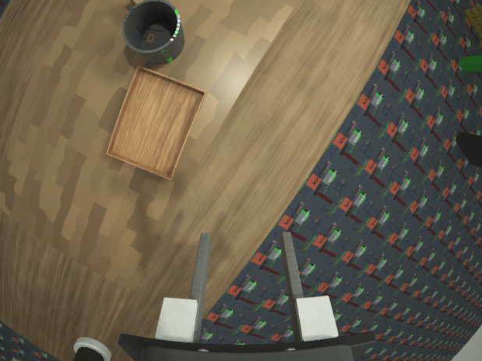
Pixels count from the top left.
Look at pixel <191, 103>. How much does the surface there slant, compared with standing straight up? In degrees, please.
90

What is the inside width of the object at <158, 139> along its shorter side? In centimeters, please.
9.6

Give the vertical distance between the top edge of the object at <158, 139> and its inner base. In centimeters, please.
1.8

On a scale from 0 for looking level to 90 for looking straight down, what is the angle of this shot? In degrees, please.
73

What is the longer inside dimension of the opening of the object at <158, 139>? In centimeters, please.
12.4

